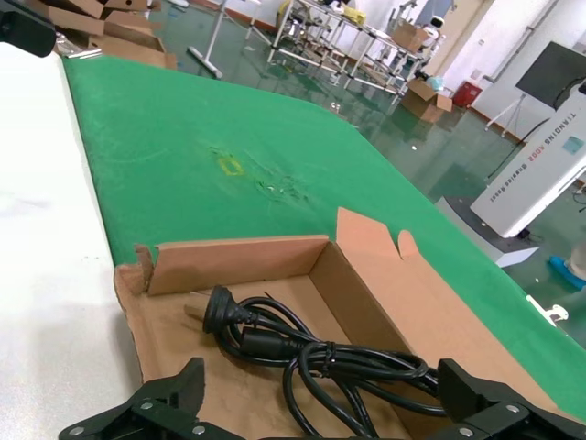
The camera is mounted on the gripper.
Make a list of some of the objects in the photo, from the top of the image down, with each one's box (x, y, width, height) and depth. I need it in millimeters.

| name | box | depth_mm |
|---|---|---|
| open cardboard box | [26, 0, 78, 36] | 1215 |
| metal frame table | [267, 0, 97, 74] | 4698 |
| open cardboard box | [105, 10, 57, 26] | 1497 |
| metal frame table | [344, 27, 80, 75] | 5186 |
| open cardboard box | [89, 36, 88, 34] | 1340 |
| black monitor | [516, 42, 70, 66] | 5379 |
| open cardboard box | [400, 79, 52, 44] | 5002 |
| red box | [452, 82, 31, 25] | 6113 |
| white robot machine | [437, 83, 149, 184] | 1931 |
| open cardboard box | [114, 209, 443, 230] | 343 |
| black power cable | [203, 286, 243, 152] | 275 |

